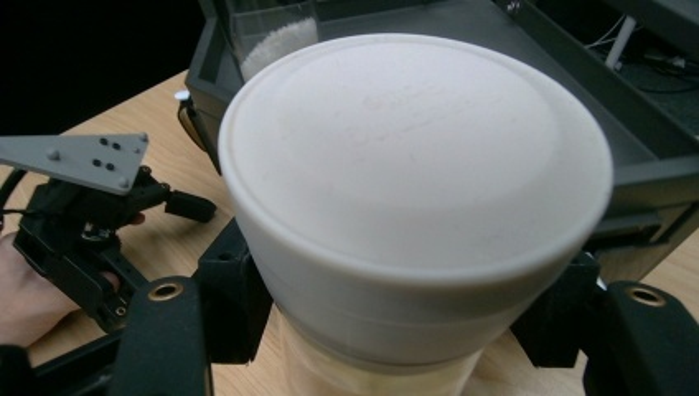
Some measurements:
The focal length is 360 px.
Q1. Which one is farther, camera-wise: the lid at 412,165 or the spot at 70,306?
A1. The farther one is the spot at 70,306.

